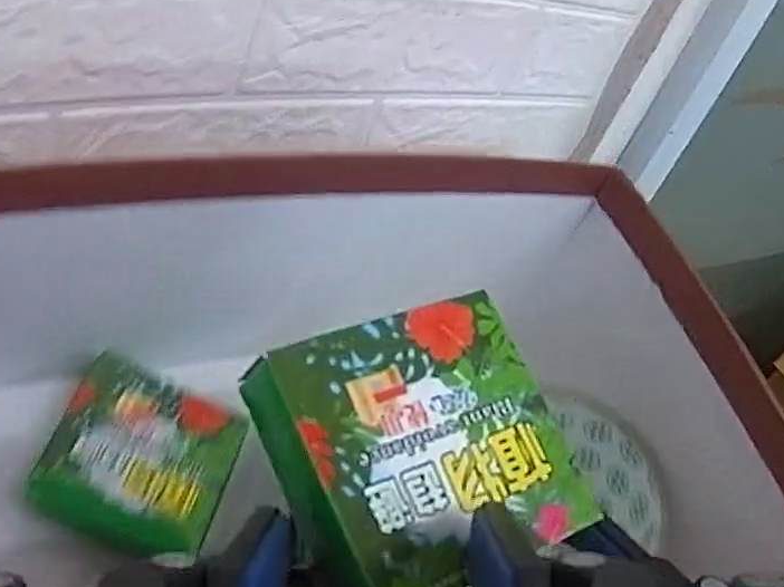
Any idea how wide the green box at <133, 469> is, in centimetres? About 6.0 cm.
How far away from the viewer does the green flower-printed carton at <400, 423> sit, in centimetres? I'd estimate 16.1 cm.
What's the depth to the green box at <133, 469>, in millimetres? That's 265 mm.
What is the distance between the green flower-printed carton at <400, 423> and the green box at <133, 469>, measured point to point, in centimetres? Approximately 13.7 cm.
